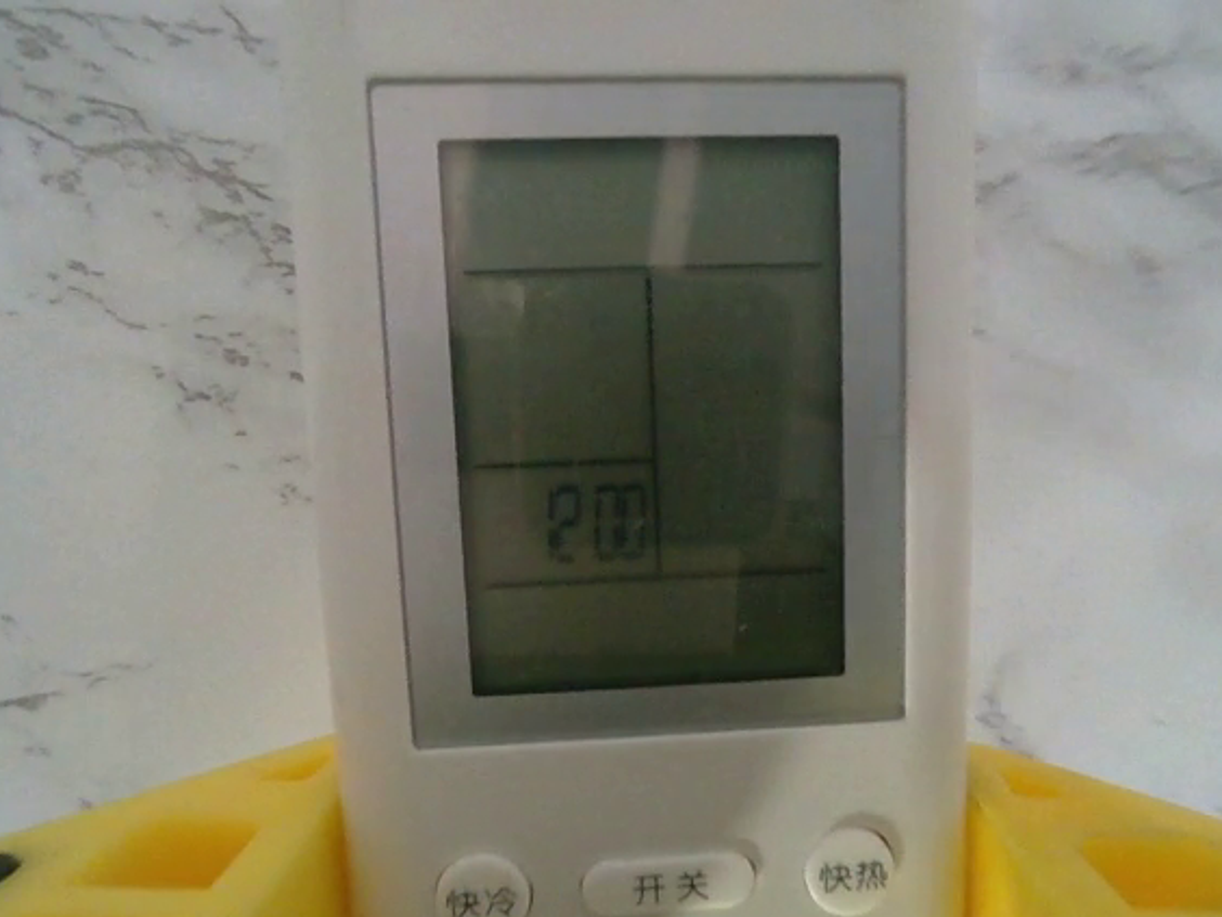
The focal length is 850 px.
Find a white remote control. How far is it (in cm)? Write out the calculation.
Position in the image: (635, 250)
Endpoints: (319, 520), (967, 520)
Span in the image = 967 - 319 = 648 px
Real span ≈ 5.4 cm
Depth = focal length · real span / span in the image = 850 · 5.4 / 648 = 7.1 cm
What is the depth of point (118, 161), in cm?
11.1
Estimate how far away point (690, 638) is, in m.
0.071
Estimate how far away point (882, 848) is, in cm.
7.4
